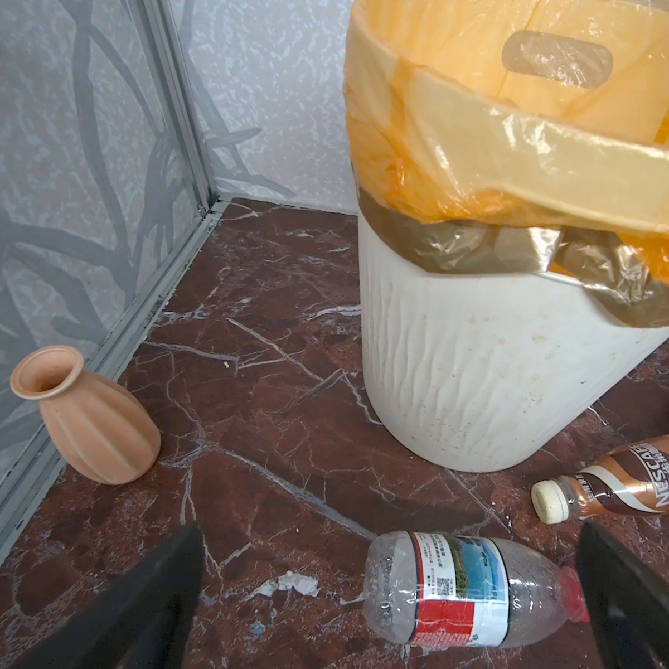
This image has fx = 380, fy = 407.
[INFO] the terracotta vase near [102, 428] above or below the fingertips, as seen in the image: above
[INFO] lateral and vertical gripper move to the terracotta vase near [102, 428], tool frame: 0.202 m left; 0.090 m down
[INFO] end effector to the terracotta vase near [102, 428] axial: 0.152 m
